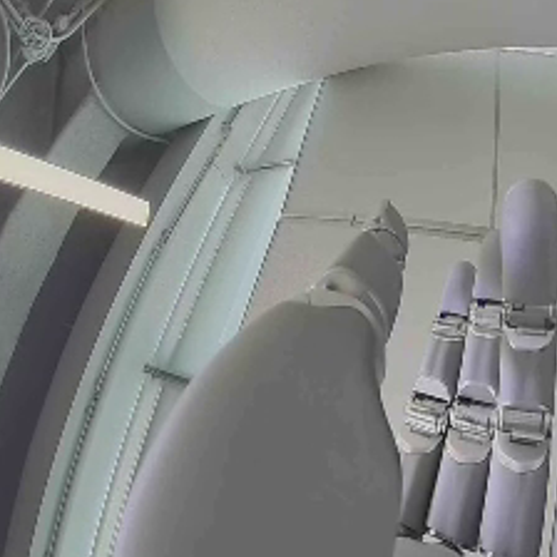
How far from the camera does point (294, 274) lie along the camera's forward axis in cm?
140.6

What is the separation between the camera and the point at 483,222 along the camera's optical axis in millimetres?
1013

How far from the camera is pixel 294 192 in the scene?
163.6cm

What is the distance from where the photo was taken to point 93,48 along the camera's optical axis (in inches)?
61.99

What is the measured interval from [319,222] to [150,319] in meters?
0.936

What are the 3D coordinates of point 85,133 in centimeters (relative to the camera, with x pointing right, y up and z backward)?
(-105.2, 63.7, -169.7)

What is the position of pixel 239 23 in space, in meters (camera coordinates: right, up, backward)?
(-0.178, 0.778, -1.209)

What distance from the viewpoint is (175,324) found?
5.829ft

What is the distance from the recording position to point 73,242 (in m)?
1.699

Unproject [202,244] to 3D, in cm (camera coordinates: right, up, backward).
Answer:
(-43.1, 15.6, -194.9)

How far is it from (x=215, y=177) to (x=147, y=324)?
0.778 metres

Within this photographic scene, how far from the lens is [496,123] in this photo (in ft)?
3.772

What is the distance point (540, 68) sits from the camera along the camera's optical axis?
1.124 meters

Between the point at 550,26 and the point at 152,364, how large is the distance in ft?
6.337

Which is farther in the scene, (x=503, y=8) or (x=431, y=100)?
(x=431, y=100)

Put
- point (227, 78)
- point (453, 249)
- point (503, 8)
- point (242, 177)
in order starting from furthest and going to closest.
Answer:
point (242, 177)
point (227, 78)
point (453, 249)
point (503, 8)

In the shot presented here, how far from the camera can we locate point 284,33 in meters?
1.169

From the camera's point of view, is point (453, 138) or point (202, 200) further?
point (202, 200)

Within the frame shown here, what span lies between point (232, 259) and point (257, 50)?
83.9 cm

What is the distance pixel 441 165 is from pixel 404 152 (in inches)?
7.29

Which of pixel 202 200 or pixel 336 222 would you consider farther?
pixel 202 200

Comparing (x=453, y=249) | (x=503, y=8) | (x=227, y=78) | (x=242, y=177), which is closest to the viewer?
(x=503, y=8)

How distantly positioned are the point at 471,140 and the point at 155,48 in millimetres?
1411
